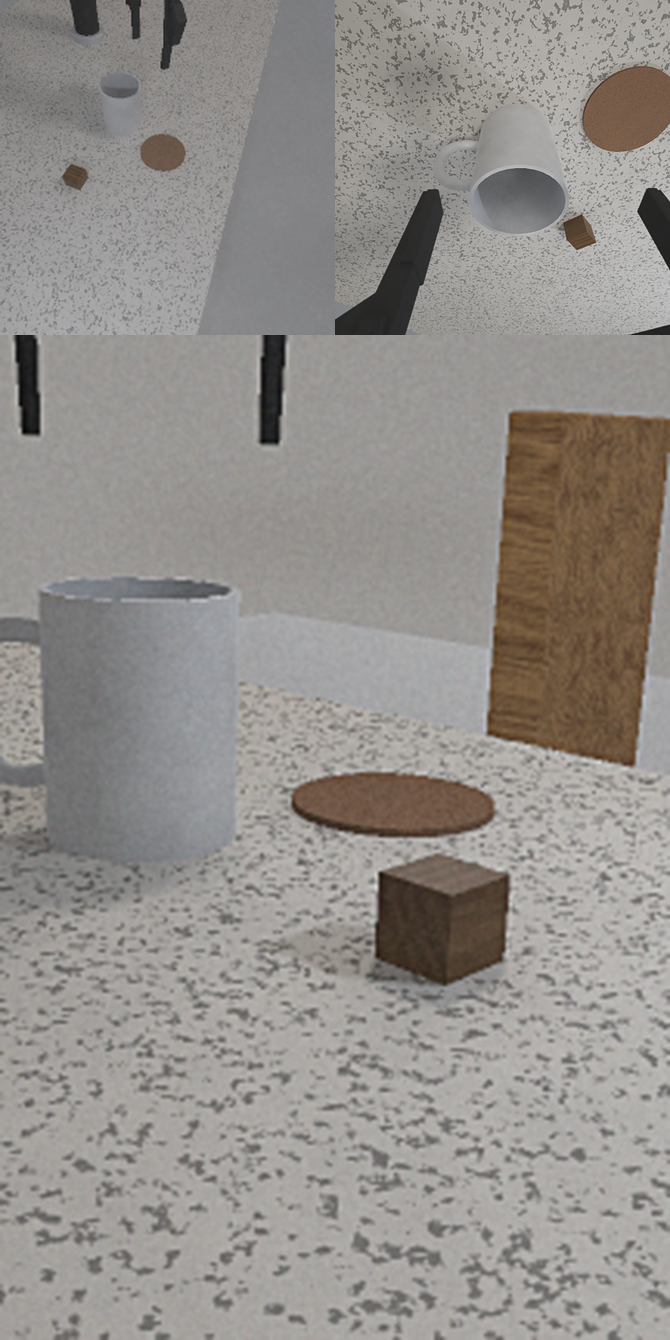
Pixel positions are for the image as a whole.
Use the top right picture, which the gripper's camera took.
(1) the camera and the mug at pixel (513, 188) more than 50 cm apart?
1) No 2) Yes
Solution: 1
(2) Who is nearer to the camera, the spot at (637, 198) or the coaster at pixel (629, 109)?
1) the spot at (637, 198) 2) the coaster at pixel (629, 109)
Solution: 2
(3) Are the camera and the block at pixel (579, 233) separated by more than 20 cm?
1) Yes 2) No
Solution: 1
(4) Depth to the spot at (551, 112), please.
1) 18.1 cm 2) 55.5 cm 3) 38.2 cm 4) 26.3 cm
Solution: 4
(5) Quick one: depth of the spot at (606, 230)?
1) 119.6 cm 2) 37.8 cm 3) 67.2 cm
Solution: 2
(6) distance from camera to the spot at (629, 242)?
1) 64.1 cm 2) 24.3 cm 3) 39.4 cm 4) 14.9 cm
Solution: 3
